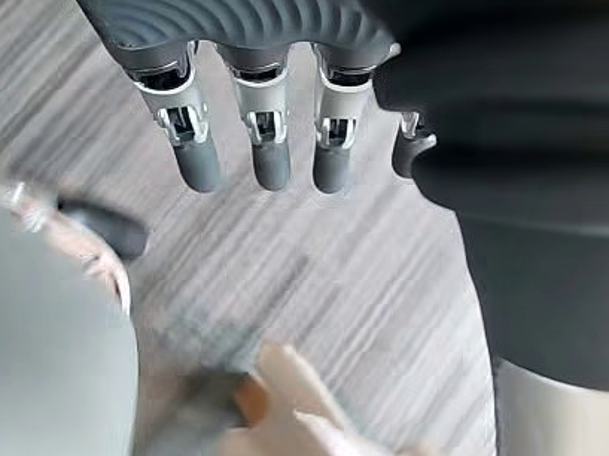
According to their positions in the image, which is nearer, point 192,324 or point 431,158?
point 431,158

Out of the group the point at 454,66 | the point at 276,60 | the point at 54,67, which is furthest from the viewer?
the point at 54,67

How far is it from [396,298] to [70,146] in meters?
0.493

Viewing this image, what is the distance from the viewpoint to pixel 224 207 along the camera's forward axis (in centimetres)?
62.3

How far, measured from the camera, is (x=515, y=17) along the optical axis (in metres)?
0.053

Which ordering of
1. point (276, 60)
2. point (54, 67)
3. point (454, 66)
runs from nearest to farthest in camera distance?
point (454, 66) → point (276, 60) → point (54, 67)

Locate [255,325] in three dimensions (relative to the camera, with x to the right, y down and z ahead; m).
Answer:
(-0.069, 0.138, 0.623)

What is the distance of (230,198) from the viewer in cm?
62.7

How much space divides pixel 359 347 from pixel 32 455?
55.6 cm

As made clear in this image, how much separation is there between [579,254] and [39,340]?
19.5 cm

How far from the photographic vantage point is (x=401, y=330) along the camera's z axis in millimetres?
689

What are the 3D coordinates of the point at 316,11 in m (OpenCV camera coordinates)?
(0.002, -0.039, 0.086)

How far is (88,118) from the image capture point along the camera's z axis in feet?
1.892

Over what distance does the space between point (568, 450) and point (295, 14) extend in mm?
89

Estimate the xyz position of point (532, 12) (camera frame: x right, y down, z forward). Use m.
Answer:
(0.025, -0.024, 0.052)

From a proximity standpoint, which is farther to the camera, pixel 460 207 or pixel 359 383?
pixel 359 383

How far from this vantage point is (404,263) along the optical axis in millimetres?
698

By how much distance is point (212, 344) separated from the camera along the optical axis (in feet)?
1.971

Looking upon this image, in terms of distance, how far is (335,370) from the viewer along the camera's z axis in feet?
2.144

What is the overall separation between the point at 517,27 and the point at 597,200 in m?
0.022

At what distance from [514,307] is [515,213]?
1.8 cm

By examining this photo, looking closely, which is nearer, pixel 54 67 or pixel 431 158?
pixel 431 158

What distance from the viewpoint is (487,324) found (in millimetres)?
77
